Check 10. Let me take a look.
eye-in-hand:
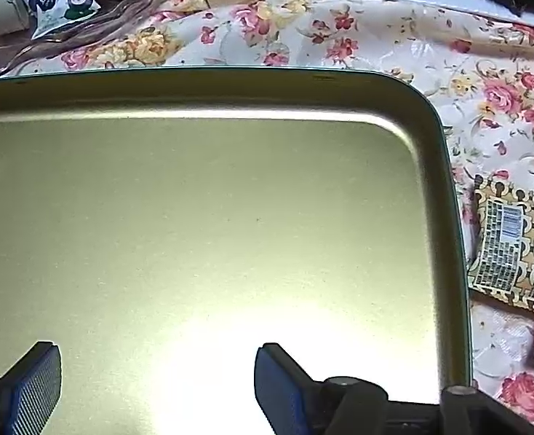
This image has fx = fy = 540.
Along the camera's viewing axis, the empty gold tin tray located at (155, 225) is 28.0 cm out.
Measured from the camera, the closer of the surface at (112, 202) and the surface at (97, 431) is the surface at (97, 431).
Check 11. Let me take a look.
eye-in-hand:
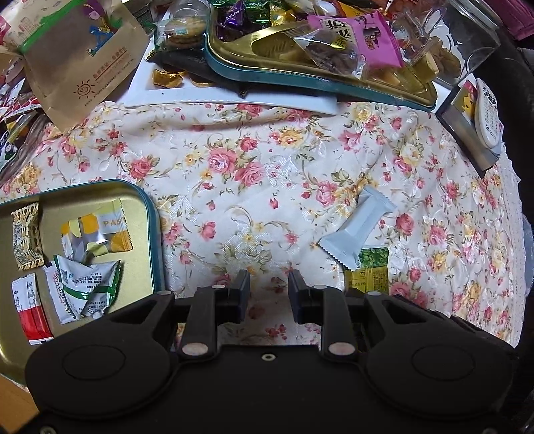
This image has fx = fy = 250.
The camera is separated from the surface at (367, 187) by 22.4 cm.
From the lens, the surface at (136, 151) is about 21.8 cm away.
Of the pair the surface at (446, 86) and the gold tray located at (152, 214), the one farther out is the surface at (446, 86).
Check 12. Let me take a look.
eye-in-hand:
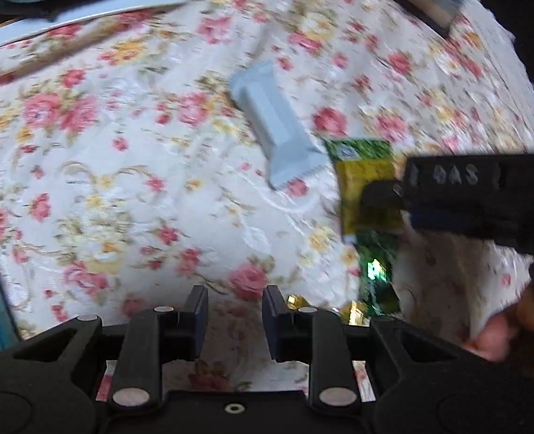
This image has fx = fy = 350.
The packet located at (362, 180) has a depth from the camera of 22.4 cm.
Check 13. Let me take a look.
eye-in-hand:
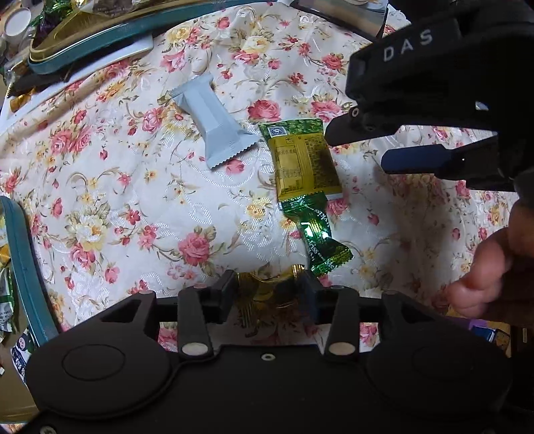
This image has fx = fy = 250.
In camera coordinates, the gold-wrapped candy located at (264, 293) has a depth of 16.4 cm.
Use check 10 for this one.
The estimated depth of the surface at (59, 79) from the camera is 29.9 cm.
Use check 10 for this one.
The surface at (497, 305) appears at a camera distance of 26.0 cm.
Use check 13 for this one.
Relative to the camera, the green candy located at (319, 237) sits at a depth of 17.0 cm.
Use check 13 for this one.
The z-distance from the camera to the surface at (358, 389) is 4.5 cm.
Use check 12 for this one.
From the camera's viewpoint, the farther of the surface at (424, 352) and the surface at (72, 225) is the surface at (72, 225).
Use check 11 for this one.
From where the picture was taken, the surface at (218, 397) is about 4.4 cm away.
